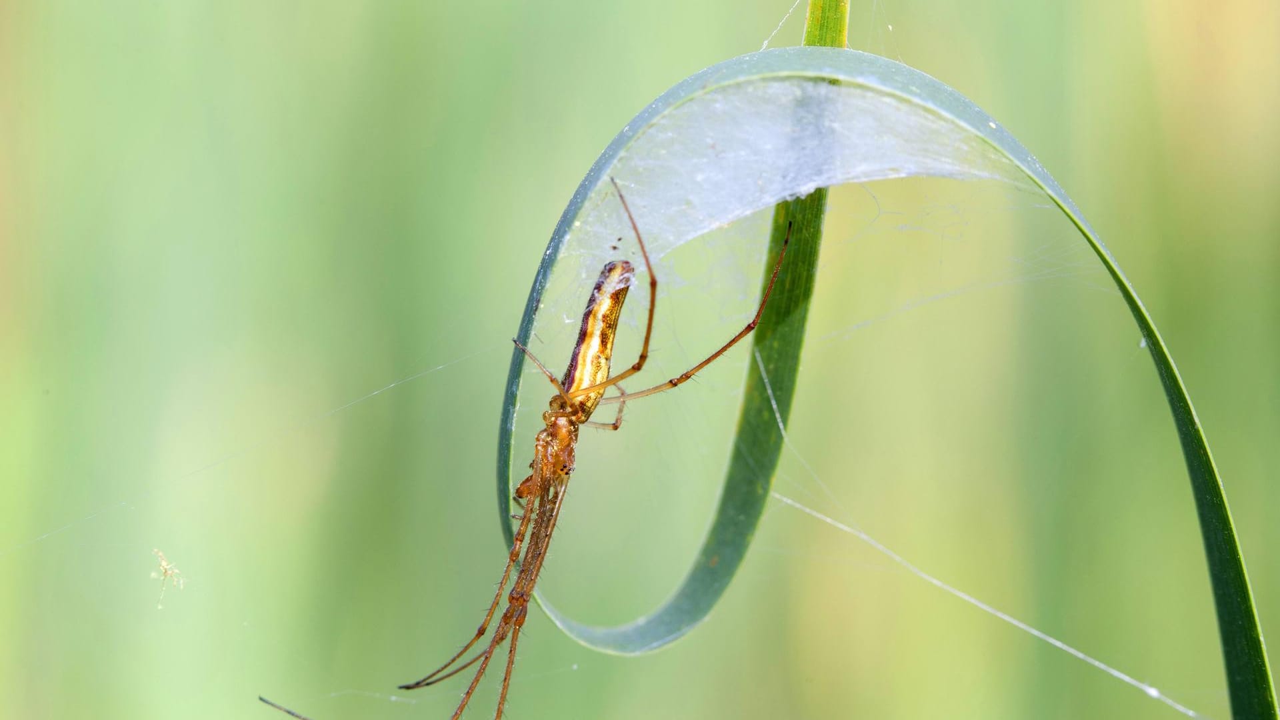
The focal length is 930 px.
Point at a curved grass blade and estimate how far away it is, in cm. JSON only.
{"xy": [793, 157], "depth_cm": 4.0}
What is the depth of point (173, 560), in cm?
5.3
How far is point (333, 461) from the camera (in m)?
0.057
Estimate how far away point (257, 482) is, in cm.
5.5
